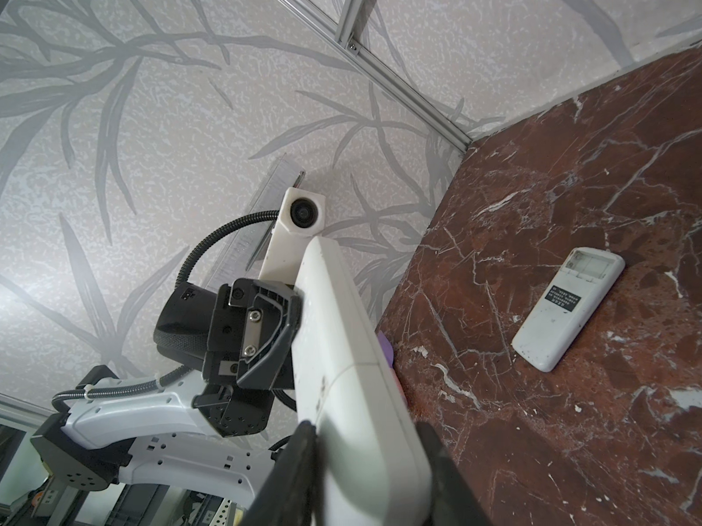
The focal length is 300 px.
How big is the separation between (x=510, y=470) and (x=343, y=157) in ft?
2.200

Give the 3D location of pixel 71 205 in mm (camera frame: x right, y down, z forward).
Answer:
(-584, -113, 643)

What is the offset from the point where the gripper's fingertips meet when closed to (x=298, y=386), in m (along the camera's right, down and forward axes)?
(-0.025, -0.001, 0.034)

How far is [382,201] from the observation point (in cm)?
79.3

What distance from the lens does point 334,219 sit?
770 millimetres

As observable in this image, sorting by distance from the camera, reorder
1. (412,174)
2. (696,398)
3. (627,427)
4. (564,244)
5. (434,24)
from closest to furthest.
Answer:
1. (696,398)
2. (627,427)
3. (564,244)
4. (434,24)
5. (412,174)

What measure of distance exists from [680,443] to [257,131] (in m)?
0.793

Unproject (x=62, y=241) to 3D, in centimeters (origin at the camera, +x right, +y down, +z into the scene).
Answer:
(-60.6, -4.3, 64.5)

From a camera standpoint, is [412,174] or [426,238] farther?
[412,174]

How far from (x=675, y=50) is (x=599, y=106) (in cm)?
8.3

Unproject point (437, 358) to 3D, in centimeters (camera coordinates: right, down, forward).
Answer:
(14.1, 14.6, 47.6)

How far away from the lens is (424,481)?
6.6 centimetres

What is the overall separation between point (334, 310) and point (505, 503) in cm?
31.4

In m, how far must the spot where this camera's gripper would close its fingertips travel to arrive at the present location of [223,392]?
0.250

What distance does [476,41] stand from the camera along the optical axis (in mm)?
544

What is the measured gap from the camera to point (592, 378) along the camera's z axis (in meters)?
0.271

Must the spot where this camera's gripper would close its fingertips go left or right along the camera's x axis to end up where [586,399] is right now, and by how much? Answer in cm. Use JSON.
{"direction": "right", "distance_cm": 21.7}

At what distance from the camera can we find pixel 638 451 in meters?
0.219

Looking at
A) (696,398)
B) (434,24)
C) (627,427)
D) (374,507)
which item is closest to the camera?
(374,507)

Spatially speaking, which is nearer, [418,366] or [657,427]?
[657,427]

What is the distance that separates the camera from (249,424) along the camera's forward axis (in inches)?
11.73

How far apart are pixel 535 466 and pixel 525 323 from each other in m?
0.136

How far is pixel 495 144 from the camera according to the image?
635 millimetres

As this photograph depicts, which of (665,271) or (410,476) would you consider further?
(665,271)

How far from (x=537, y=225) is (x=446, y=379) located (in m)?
0.248

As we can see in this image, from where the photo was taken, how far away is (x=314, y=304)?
12.4cm

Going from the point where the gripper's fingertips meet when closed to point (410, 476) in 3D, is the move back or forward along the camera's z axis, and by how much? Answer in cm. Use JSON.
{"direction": "back", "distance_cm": 2.8}
